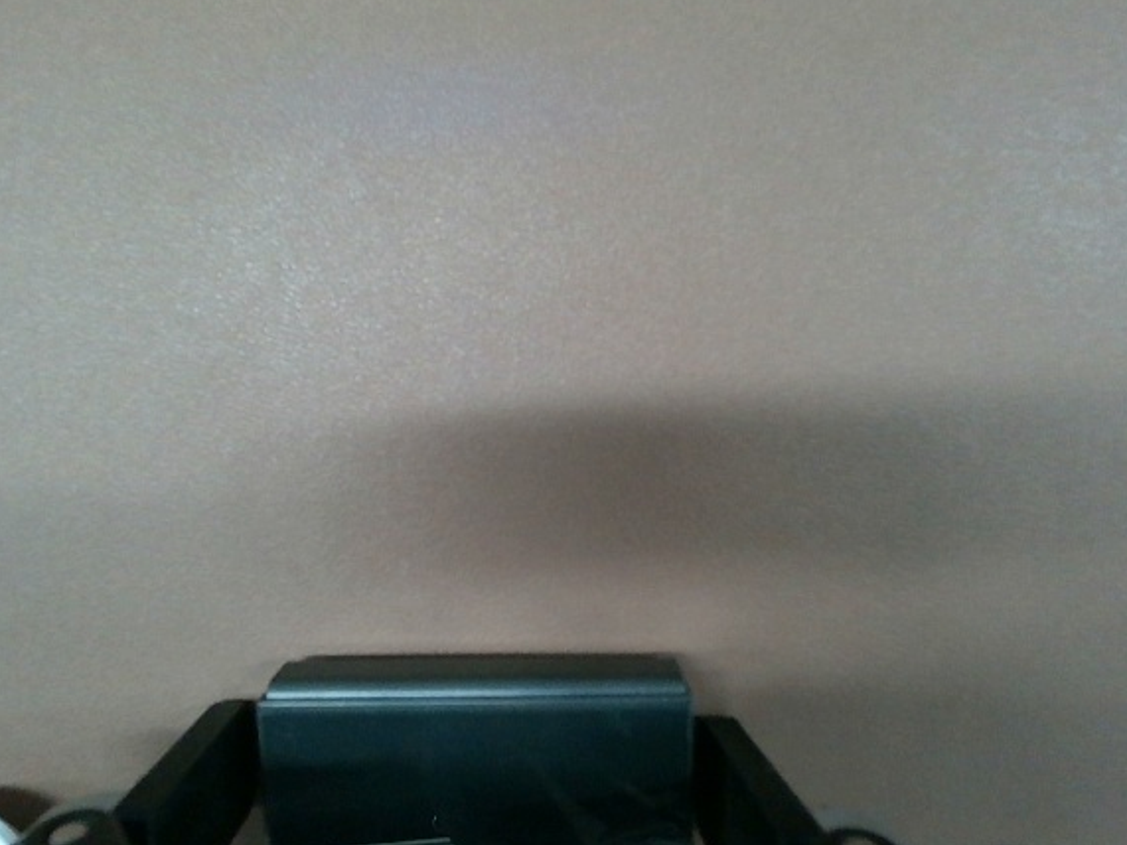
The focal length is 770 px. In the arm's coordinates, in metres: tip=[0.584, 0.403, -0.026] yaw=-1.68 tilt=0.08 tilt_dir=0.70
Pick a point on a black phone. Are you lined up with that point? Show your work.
Black phone: at (480, 778)
Going straight down, the gripper lands at: (483, 723)
Gap right in the image ~ 0.005 m
Gap up in the image ~ 0.009 m, after correcting for the viewing angle (in raw pixels, the point is below the landing spot)
Image right, in the arm's axes = (cos(yaw), sin(yaw)) = (cos(-1.68), sin(-1.68)) = (-0.109, -0.994)
Image up, in the arm's axes = (-sin(yaw), cos(yaw)) = (0.994, -0.109)
Move = gap right * image right + gap up * image up = 0.005 * (-0.109, -0.994) + 0.009 * (0.994, -0.109) = (0.008, -0.006) m
New position = tip + move = (0.584, 0.403) + (0.008, -0.006) = (0.592, 0.397) m
Length of the move = sqrt(0.008**2 + (-0.006)**2) = 0.010 m
Lined up (within 0.02 m)? 0.010 < 0.02, so yes
